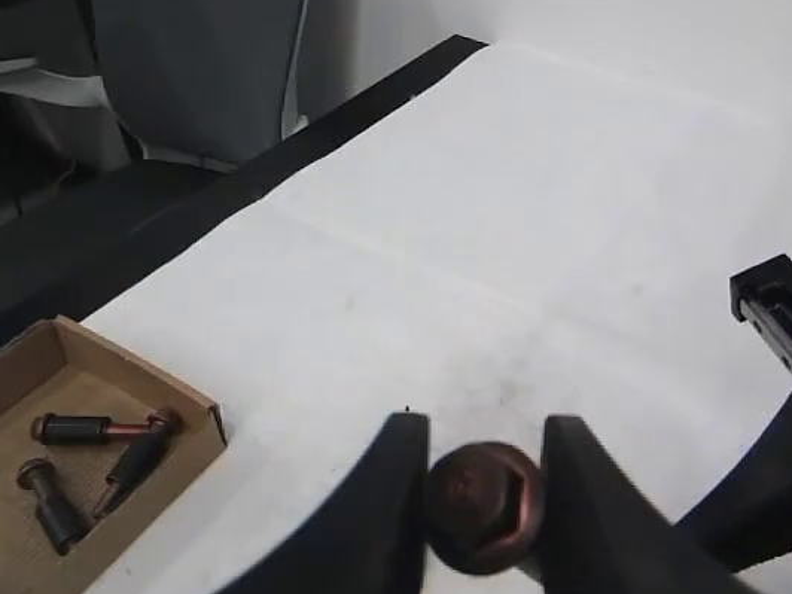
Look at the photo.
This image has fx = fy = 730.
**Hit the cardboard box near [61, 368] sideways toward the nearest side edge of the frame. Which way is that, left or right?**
left

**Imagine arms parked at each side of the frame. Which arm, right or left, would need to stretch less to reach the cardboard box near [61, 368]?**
left

